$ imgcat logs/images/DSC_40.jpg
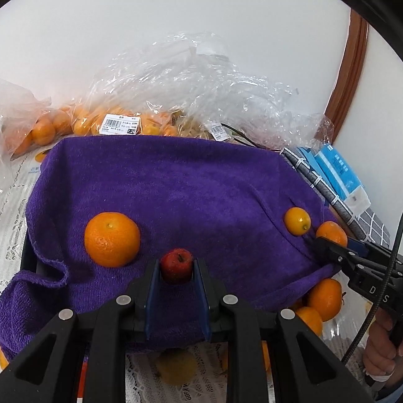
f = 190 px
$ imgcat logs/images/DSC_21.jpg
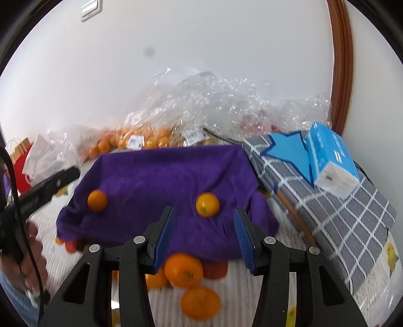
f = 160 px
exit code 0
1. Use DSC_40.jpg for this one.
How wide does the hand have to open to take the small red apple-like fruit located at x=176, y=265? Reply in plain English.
I'd estimate 0.019 m.
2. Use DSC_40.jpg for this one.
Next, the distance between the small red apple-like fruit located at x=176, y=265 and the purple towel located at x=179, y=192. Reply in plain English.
About 0.109 m, straight-line.
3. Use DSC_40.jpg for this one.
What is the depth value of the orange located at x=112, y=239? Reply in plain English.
I'd say 0.118 m.
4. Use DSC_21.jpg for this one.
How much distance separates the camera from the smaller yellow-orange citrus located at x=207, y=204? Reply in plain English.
Maybe 0.203 m.
